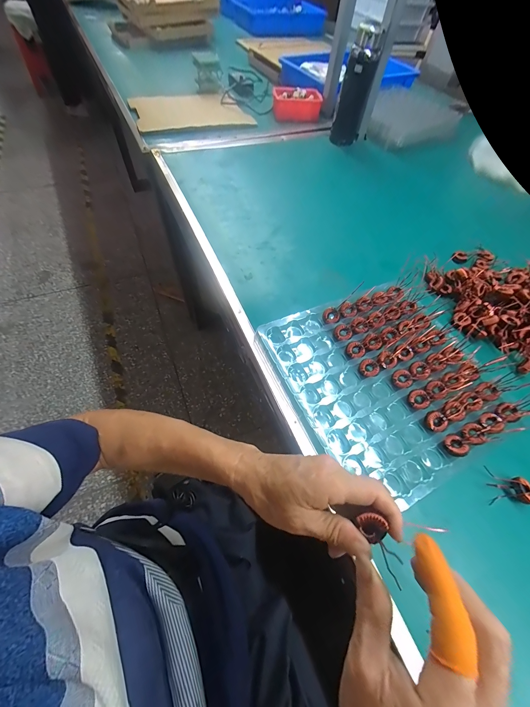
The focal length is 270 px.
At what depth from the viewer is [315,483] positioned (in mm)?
209

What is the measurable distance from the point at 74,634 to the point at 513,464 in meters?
0.47

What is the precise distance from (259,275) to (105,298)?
107.1 centimetres

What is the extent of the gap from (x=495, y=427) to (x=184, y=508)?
44.4 cm

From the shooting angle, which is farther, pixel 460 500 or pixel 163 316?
pixel 163 316

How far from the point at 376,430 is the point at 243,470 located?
19.4cm

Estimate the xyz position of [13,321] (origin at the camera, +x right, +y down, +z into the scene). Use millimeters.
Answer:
(-1086, -137, 1151)

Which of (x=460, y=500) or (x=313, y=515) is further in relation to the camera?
(x=460, y=500)

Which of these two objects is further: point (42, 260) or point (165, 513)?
point (42, 260)

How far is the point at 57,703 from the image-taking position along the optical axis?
0.15m

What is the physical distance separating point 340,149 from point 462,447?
889 millimetres

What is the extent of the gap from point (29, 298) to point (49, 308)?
0.10 m

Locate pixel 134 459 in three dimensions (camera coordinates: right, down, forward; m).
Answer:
(-0.147, 0.120, 0.300)

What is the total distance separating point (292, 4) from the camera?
1.74m

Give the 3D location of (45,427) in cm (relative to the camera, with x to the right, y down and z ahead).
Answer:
(-23.4, 7.9, 28.5)

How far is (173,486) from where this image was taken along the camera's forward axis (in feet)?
1.43

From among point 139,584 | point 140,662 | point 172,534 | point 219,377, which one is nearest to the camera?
point 140,662

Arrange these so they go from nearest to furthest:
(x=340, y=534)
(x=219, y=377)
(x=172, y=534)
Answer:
(x=340, y=534)
(x=172, y=534)
(x=219, y=377)

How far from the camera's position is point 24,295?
4.027ft

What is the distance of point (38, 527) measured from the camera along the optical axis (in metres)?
0.20

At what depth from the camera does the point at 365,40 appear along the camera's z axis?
65.4 cm

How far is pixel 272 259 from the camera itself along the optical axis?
1.712 ft

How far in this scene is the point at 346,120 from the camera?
77.9 centimetres
